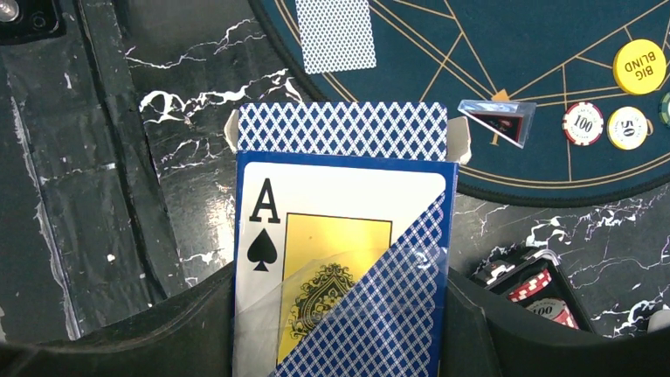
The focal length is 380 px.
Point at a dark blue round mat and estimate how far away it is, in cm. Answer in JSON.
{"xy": [407, 77], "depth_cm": 33.4}
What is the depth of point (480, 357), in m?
0.081
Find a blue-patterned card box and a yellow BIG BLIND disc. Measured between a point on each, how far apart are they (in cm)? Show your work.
Blue-patterned card box: at (341, 227), depth ≈ 11.0 cm
Yellow BIG BLIND disc: at (639, 66), depth ≈ 35.1 cm
Gap across the image ≈ 31.3 cm
Depth gap = 35.1 - 11.0 = 24.1 cm
Total distance = sqrt(gap across the image^2 + depth gap^2) = sqrt(31.3^2 + 24.1^2) = 39.5 cm
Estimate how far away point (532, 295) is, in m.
0.338
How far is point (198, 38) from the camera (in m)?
0.320
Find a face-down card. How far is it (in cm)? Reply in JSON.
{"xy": [335, 33], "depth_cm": 32.6}
